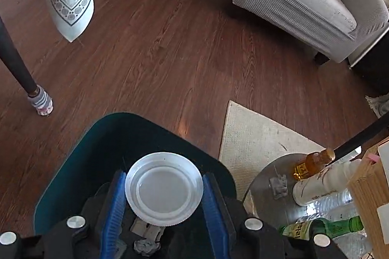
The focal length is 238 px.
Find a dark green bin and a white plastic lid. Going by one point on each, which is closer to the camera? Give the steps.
Dark green bin: at (114, 145), depth ≈ 38.9 cm
White plastic lid: at (164, 194), depth ≈ 12.0 cm
Depths: 12.0 < 38.9
Answer: white plastic lid
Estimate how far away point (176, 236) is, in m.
0.467
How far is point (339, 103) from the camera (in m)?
0.993
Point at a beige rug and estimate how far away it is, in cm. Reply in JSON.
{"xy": [258, 140], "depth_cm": 71.9}
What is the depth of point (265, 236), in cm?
6.9
